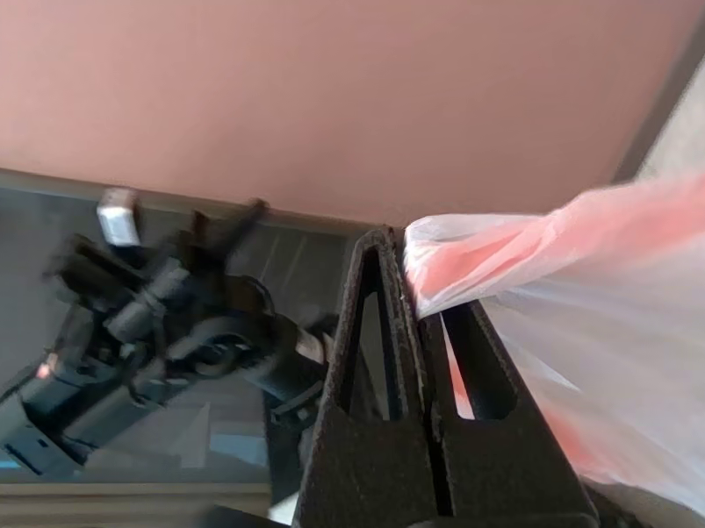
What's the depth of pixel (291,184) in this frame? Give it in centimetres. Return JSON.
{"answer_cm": 76.1}
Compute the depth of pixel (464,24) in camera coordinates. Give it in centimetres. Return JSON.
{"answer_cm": 65.9}
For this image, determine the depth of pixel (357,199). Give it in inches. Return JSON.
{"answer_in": 31.2}
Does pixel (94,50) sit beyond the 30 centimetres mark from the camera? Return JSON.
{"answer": true}
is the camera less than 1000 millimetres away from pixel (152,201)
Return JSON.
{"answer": true}
